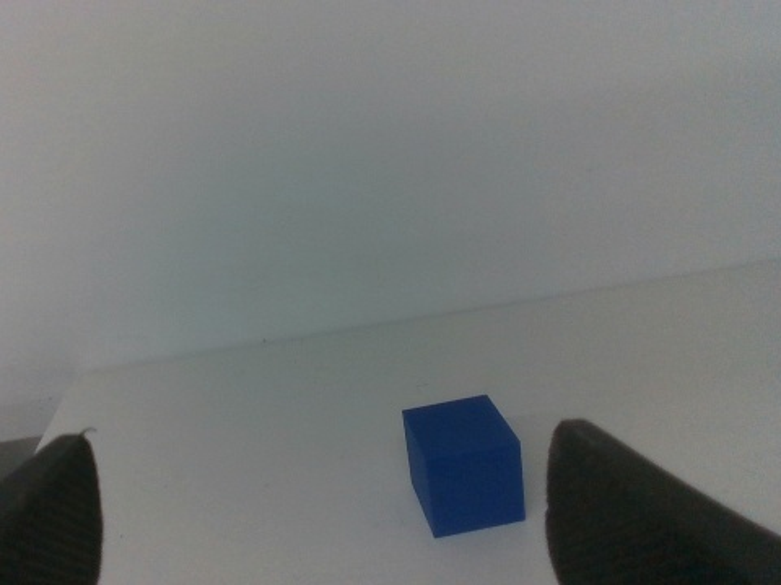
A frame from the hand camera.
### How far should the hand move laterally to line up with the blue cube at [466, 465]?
right: 0.081 m

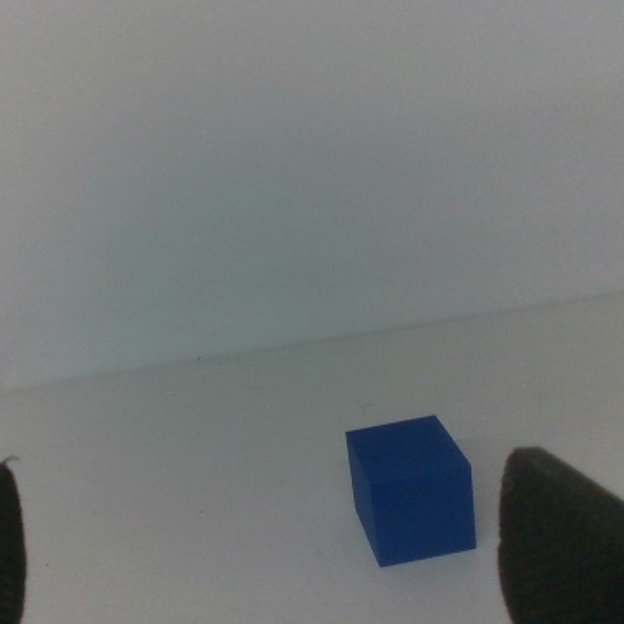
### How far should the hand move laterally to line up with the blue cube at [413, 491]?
right: 0.081 m

